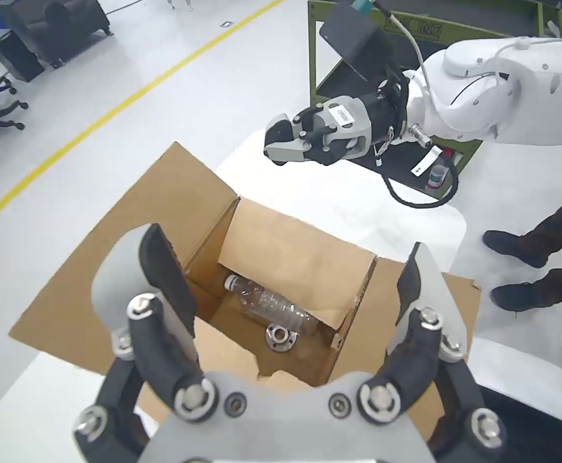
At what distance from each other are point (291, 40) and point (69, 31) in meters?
2.321

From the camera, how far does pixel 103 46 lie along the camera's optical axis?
2543mm

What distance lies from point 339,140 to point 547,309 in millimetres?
1360

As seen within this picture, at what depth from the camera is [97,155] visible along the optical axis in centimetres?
168.9

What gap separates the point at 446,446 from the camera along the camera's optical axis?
59 millimetres

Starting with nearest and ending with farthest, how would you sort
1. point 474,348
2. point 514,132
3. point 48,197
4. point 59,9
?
point 514,132, point 474,348, point 48,197, point 59,9

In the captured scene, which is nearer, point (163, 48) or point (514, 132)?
point (514, 132)

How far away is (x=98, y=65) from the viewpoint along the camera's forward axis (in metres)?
2.328

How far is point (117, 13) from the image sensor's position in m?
3.009

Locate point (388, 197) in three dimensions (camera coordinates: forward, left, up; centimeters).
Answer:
(56.3, -25.1, 8.1)

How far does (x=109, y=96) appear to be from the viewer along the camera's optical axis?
2.036 meters

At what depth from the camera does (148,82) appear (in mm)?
2066

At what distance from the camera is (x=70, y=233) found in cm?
139.4

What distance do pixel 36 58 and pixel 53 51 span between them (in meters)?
0.229

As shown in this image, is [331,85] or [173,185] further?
[331,85]

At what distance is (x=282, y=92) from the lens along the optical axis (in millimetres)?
1800

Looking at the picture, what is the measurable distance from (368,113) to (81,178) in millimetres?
1945

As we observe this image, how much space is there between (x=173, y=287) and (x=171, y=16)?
150.75 inches

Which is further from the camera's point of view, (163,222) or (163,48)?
(163,48)

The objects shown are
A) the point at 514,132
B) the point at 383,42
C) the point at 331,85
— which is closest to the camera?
the point at 383,42

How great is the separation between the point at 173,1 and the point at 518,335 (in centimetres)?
457.7

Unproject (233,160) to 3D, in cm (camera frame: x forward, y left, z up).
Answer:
(66.8, 12.9, 19.3)

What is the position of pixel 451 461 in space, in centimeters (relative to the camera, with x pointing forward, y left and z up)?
(5.5, -4.3, -5.8)
